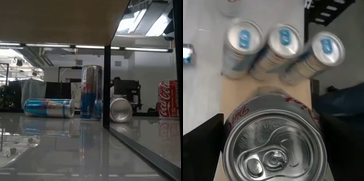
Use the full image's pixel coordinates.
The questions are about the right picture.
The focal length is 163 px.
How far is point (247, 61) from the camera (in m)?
0.234
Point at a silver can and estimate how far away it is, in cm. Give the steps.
Position in the image: (273, 143)
Edges: (225, 133), (321, 133)
Span in the image = 321 - 225 = 96 px
Physical span ≈ 4.9 cm
Distance = focal length * physical span / span in the image = 163 * 4.9 / 96 = 8.3 cm
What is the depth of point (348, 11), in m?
1.777
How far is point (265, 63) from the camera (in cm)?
25.1
